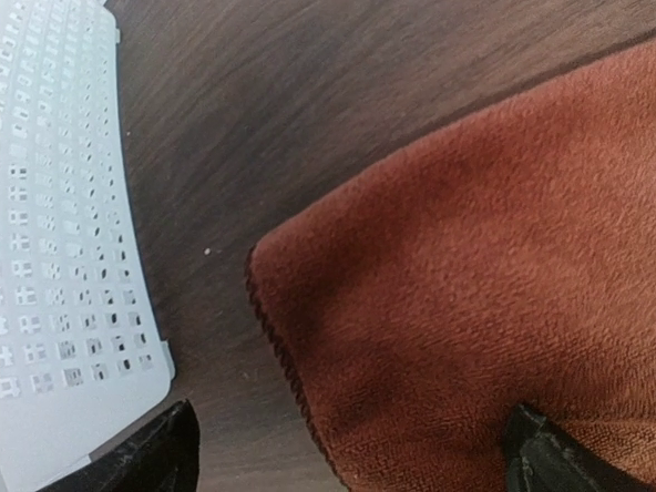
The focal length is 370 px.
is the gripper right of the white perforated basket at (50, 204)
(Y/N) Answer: Y
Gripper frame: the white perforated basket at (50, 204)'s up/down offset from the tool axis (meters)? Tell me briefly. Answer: Around 0.046 metres up, I think.
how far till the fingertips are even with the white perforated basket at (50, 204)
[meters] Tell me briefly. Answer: Still 0.060 metres.
